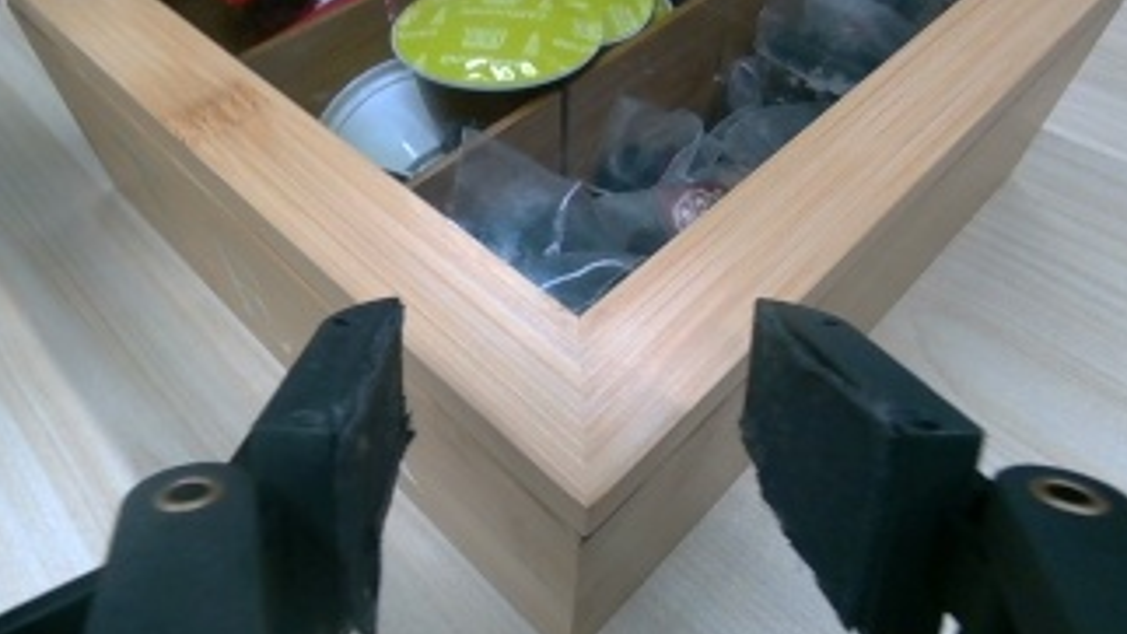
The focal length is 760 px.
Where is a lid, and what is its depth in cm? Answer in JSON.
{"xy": [491, 36], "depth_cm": 18.9}
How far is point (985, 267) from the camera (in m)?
0.243
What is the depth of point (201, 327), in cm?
23.8
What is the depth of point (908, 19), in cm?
22.0
